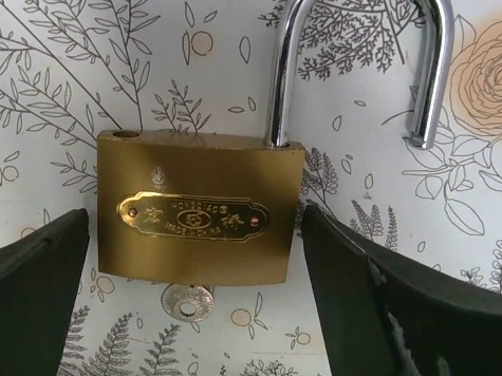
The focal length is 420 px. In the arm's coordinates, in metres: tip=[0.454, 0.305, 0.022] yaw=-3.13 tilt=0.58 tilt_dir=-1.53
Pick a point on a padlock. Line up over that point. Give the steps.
Padlock: at (197, 207)
Where the gripper would land: (195, 217)
Offset right in the picture ≈ 0.001 m
Offset up in the picture ≈ 0.009 m
Picture right, in the arm's axes = (cos(yaw), sin(yaw)) = (cos(-3.13), sin(-3.13)) = (-1.000, -0.012)
Picture up, in the arm's axes = (-sin(yaw), cos(yaw)) = (0.012, -1.000)
Move = offset right × picture right + offset up × picture up = 0.001 × (-1.000, -0.012) + 0.009 × (0.012, -1.000) = (-0.001, -0.009) m
Target = tip + move = (0.454, 0.305) + (-0.001, -0.009) = (0.453, 0.296) m
Distance to move = √((-0.001)² + (-0.009)²) = 0.009 m
Lined up to begin with (within 0.02 m)? 0.009 < 0.02, so yes
